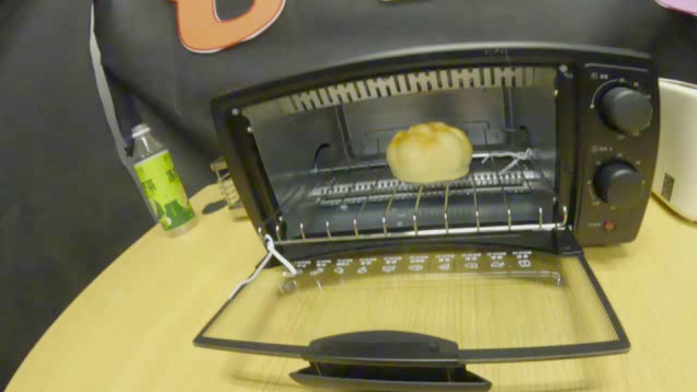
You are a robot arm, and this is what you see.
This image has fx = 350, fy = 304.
**Need depth of the spot at 615,146 from the camera. Report lengths in metres.**
0.193

**Report the point-to-point distance between the spot at 397,91 and the spot at 551,112. Report lengths in metres.**
0.111

**Checking: how far is the spot at 292,356 from my camera right now, in metres?**
0.161

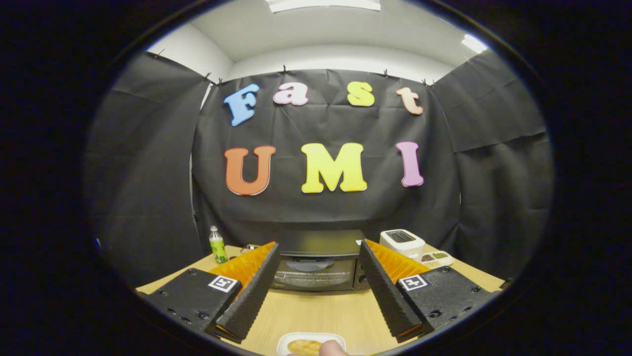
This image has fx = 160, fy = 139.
**Need depth of the white appliance at 402,242 from the camera. Report lengths in metres.**
0.455

**Report the point-to-point distance between the green bottle at 217,245 and the black toaster oven at 318,262. Report lengths in metres.**
0.417

**Checking: how far is the spot at 427,219 from my camera right now, in metres?**
0.804

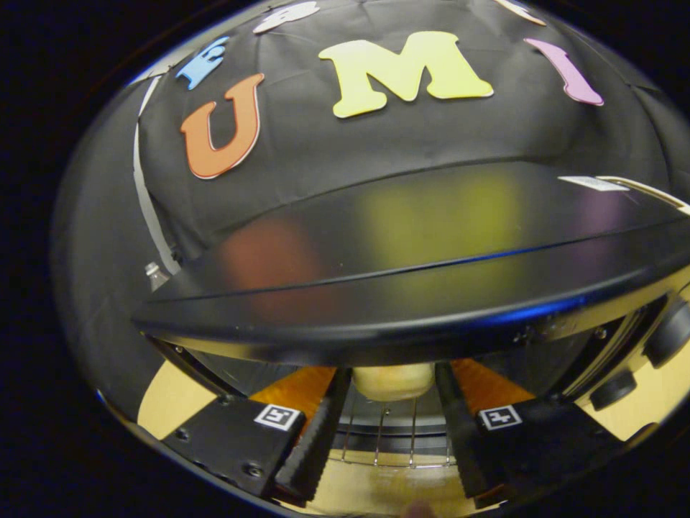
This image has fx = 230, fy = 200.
**Need depth of the spot at 533,137 from the camera. Report lengths in metres.**
0.283

**Report the point-to-point distance between the spot at 213,242 and the spot at 533,137. Report lengths in metres.**
0.817

**Checking: how far is the spot at 264,202 from my camera right now, in metres?**
0.477

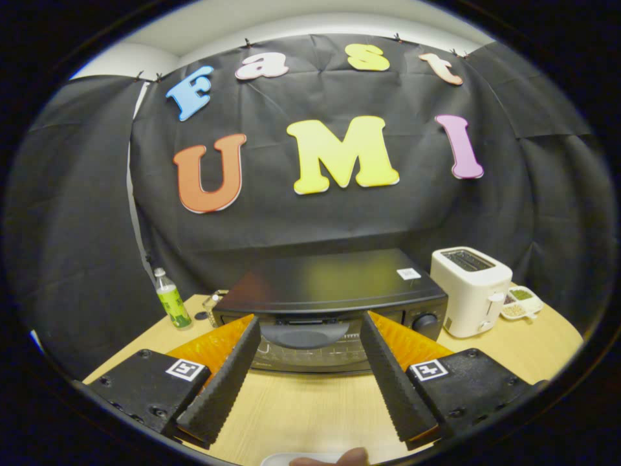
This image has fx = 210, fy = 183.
**Need depth of the dark curved handle at 305,333 from the camera. Report lengths in metres.**
0.201

**Report the point-to-point distance between the black toaster oven at 333,291 and the white pop-up toaster at 471,291. Report lengths in metres.**
0.255

**Checking: how far is the green-labelled bottle at 172,299 from my camera right now, in metres?**
0.411

